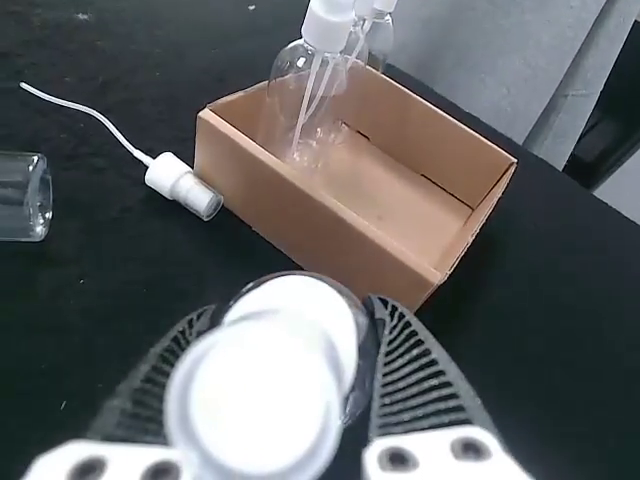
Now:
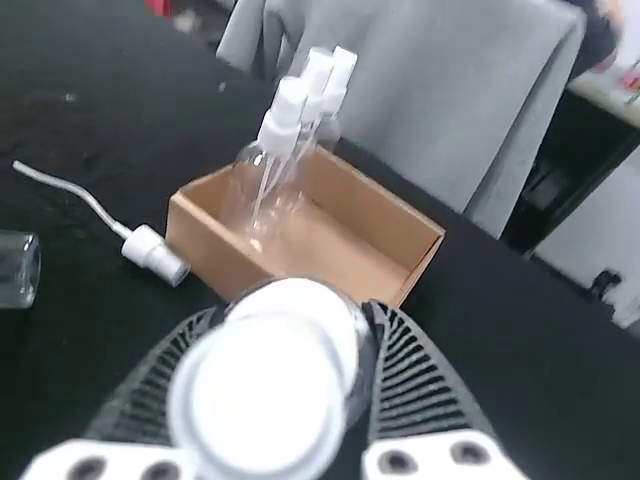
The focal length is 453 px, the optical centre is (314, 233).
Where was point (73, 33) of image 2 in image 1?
out of view
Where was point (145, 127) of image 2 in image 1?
[167, 49]
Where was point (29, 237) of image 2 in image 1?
[34, 158]
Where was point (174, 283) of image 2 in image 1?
[205, 217]
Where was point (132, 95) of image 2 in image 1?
[151, 15]
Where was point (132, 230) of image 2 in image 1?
[154, 158]
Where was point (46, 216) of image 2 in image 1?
[59, 142]
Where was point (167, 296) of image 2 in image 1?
[197, 233]
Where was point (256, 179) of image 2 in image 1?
[298, 92]
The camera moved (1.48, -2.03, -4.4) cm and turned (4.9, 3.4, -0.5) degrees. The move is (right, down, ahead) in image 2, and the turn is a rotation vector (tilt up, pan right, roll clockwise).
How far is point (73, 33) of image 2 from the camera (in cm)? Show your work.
Match in image 1: out of view, so can't triangulate
Estimated depth ≈ 47.6 cm
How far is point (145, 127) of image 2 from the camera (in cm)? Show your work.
Match in image 1: (167, 49)
Lens distortion: small
Without the rotation = (167, 49) rotated by (-4.9, -3.4, 0.5) degrees = (143, 88)
Shift in y = 88 - 127 = -39 px
Pixels from centre = 88 - 233 = -145 px
Depth = (focal length × move down - pixels from centre × move ahead) / shift = (453 × (-2.03) - (-145) × (-4.4)) / (-39) = (-919.59 - 638) / (-39) = -1557.59 / (-39) = 39.9 cm
